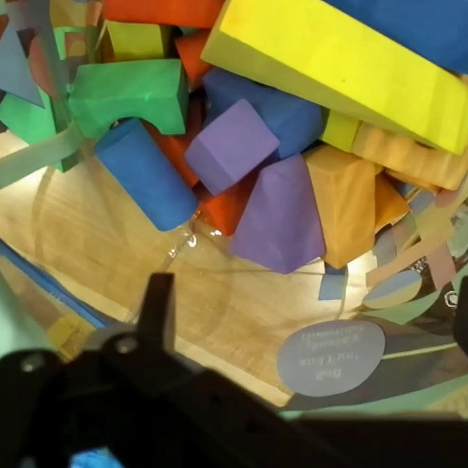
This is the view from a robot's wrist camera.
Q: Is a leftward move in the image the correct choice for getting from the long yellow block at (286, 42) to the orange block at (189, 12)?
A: yes
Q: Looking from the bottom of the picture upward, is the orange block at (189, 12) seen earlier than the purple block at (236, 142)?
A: no
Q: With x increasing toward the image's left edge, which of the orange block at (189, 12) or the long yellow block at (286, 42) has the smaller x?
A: the long yellow block
